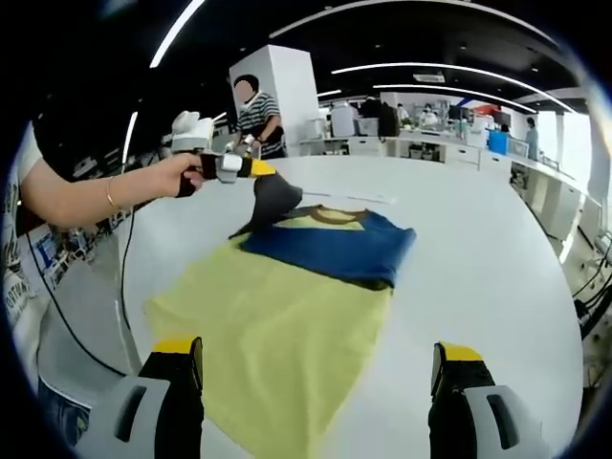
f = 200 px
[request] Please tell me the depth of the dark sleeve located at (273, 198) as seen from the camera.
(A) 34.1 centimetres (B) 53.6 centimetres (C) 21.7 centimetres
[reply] (A) 34.1 centimetres
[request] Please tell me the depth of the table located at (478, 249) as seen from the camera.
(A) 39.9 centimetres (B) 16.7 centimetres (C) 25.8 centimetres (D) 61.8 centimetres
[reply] (C) 25.8 centimetres
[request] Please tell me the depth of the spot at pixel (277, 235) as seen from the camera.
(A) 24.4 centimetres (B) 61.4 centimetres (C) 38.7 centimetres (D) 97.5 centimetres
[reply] (C) 38.7 centimetres
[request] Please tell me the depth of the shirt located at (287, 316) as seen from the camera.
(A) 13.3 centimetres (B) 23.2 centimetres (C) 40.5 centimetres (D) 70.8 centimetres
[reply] (B) 23.2 centimetres
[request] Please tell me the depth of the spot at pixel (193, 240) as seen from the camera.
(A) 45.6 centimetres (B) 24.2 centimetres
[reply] (A) 45.6 centimetres
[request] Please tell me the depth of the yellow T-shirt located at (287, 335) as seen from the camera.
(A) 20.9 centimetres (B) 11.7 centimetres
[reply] (A) 20.9 centimetres
